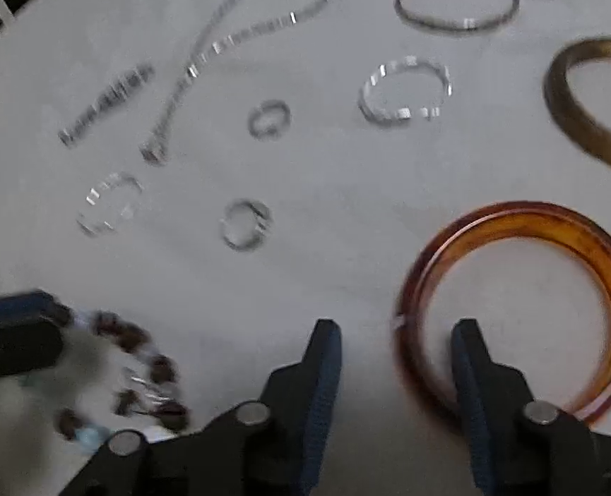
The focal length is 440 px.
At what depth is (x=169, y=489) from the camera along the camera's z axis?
7.5 cm

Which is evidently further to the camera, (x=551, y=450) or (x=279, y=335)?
(x=279, y=335)

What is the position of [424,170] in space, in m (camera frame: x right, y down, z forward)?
(0.042, -0.028, 0.150)

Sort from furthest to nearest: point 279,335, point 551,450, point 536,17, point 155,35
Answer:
point 155,35, point 536,17, point 279,335, point 551,450

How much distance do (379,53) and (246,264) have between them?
118 millimetres

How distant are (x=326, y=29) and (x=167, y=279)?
0.153 m

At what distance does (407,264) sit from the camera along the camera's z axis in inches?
5.32

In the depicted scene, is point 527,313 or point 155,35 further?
point 155,35

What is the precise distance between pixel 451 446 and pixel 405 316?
1.59 inches

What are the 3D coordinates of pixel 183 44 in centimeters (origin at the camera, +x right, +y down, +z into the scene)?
(-8.6, -12.9, 25.5)

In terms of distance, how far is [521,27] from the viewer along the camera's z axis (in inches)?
6.86

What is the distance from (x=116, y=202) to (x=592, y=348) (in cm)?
20.4

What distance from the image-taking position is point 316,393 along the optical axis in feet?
0.310

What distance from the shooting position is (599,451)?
2.43 inches

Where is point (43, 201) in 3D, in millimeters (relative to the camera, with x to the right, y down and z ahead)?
(-157, -23, 221)

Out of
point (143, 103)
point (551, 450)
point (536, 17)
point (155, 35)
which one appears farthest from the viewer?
point (155, 35)

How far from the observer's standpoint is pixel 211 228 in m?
0.169

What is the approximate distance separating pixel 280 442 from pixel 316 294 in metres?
0.065

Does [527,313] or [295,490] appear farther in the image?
[527,313]

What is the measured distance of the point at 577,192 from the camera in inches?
4.97

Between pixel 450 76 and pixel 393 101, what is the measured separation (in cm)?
2.8

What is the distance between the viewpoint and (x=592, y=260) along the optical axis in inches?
4.46

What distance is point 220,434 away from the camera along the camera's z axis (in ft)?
0.259
